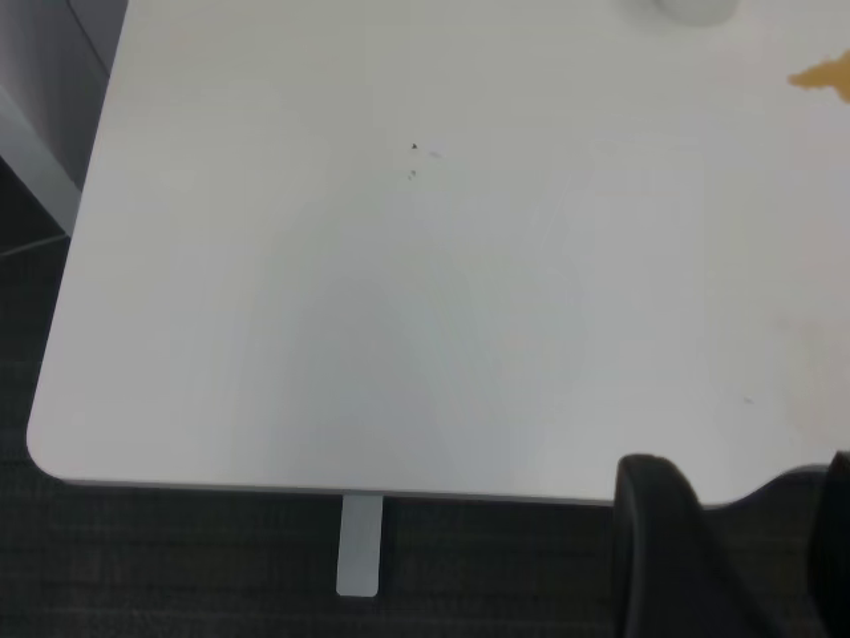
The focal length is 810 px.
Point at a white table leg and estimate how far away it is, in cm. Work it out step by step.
Pixel: (359, 561)
Edge pixels: (338, 544), (378, 547)
Size in the image = √((378 − 338)² + (547 − 544)²) = 40 px
Real size ≈ 6.3 cm
Distance = focal length × real size ÷ size in the image = 810 × 6.3 ÷ 40 = 127.6 cm
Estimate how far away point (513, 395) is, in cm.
49.1
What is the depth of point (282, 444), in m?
0.481
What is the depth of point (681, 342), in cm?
50.3
